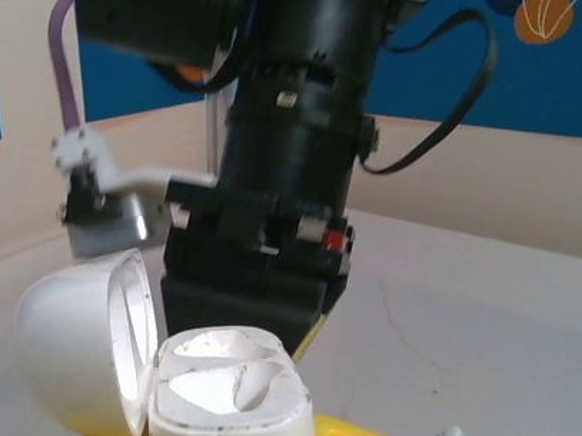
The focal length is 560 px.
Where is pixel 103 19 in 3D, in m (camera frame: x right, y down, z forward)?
(-0.075, -0.079, 0.219)

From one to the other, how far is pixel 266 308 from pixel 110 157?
0.333 ft

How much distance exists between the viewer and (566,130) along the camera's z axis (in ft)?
2.33

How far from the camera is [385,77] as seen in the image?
2.646 ft

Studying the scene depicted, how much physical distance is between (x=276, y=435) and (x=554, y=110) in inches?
29.05

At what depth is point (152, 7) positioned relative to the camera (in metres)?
0.22

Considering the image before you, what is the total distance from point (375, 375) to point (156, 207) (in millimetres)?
261

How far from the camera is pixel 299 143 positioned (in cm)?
22.1

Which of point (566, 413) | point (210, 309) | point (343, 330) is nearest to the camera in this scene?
point (210, 309)

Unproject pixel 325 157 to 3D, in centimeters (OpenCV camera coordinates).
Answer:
(1.3, -2.3, 22.5)

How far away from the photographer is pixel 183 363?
0.07m

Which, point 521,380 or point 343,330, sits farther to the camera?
point 343,330

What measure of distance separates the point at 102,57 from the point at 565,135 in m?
0.59

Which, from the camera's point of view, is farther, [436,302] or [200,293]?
[436,302]

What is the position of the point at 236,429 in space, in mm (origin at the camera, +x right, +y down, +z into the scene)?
(-6, 22, 58)

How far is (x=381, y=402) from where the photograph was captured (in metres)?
0.41

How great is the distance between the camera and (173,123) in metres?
0.87

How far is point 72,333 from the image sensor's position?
60 mm

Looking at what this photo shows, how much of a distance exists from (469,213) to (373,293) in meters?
0.28

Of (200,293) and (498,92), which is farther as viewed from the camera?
(498,92)

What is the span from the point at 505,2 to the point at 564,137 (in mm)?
177

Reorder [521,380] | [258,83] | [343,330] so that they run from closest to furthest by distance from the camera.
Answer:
[258,83], [521,380], [343,330]

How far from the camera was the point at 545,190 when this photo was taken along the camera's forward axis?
739mm
